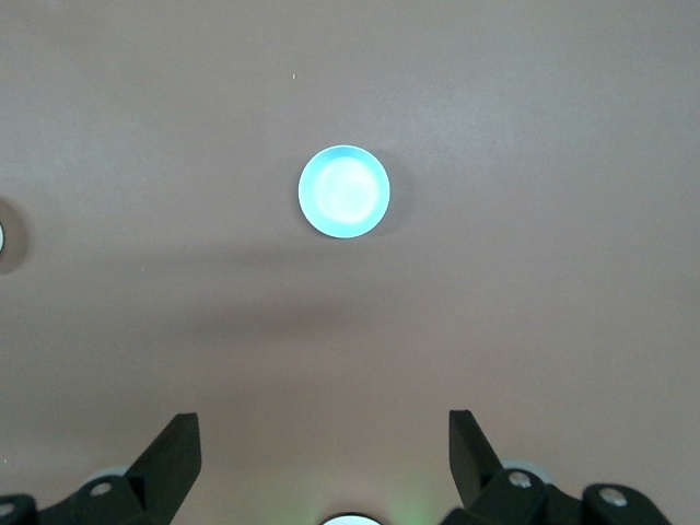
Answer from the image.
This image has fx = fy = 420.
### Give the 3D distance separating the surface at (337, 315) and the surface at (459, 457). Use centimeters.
It's about 49.7 centimeters.

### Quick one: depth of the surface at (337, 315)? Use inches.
It's about 24.7 inches away.

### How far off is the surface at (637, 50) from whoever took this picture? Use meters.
It's about 0.535 meters away.

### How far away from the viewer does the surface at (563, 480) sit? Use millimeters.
655 millimeters from the camera.

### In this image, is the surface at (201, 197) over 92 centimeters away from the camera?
No.

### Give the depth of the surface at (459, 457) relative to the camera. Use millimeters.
Depth: 135 millimeters.

